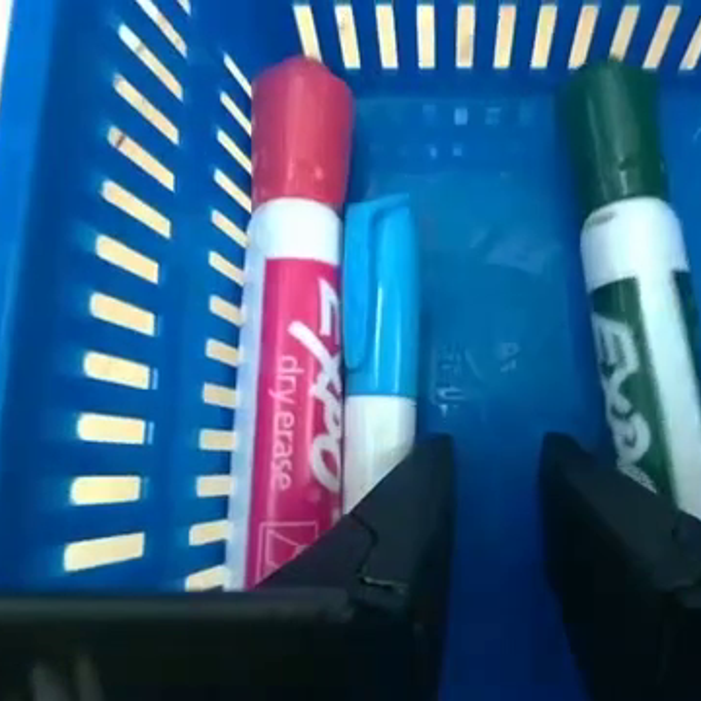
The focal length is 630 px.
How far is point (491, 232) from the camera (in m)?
0.133
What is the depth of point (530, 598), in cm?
12.1
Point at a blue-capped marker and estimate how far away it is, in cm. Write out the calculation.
Location: (380, 230)
Edge pixels: (345, 354), (417, 354)
Span in pixels = 417 − 345 = 72 px
Actual span ≈ 1.2 cm
Depth = focal length × actual span / span in pixels = 630 × 1.2 / 72 = 10.5 cm
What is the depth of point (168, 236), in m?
0.098
